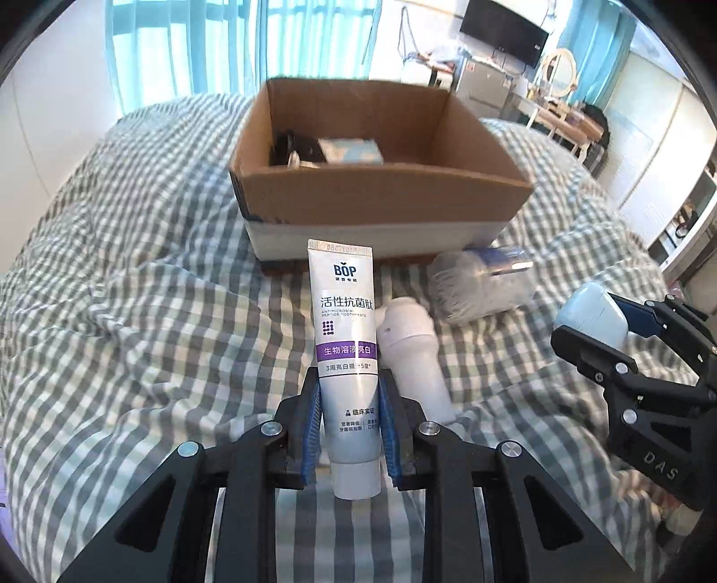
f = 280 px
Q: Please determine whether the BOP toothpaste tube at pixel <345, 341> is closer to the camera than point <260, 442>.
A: no
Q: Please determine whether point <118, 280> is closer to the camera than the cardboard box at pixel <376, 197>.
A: no
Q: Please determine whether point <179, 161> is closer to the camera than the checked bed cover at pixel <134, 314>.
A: no
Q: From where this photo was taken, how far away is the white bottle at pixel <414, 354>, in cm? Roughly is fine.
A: 18 centimetres
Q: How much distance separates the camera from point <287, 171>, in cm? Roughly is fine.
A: 13 centimetres
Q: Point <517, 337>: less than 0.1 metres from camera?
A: no
